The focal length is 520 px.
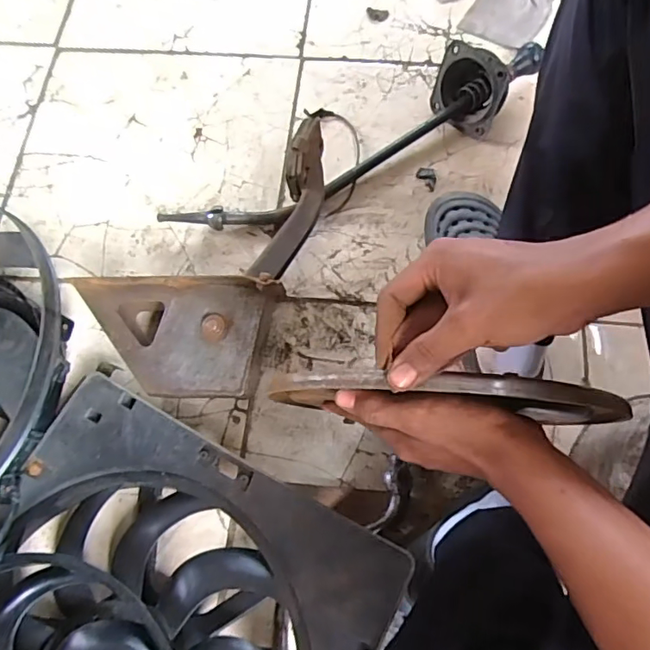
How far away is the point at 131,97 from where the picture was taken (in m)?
0.778

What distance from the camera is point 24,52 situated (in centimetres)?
80.0

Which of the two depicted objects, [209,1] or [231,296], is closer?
[231,296]

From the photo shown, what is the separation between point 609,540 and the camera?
0.276m

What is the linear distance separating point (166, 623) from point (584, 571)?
396 millimetres

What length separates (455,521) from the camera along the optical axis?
0.515 m

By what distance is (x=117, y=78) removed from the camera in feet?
2.590

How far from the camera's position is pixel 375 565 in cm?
47.1

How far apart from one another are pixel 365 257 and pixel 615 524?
47.0 centimetres

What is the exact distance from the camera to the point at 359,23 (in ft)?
2.694

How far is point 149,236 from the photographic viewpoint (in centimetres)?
71.1

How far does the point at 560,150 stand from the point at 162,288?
43.0 cm

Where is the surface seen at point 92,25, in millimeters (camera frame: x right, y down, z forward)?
(-367, -473, 827)

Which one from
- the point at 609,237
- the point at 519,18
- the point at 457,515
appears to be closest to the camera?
the point at 609,237

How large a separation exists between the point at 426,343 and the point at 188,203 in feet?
1.671

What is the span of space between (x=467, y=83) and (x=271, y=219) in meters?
0.331

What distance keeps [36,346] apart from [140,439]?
0.482ft

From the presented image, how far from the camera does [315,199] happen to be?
643 mm

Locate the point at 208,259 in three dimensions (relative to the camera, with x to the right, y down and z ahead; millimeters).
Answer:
(-156, -87, 698)

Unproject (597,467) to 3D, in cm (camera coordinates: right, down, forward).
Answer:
(28.7, 15.0, 55.1)

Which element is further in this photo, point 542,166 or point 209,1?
point 209,1

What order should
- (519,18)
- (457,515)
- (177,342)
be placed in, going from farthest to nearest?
(519,18) > (177,342) > (457,515)

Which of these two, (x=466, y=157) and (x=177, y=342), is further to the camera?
(x=466, y=157)
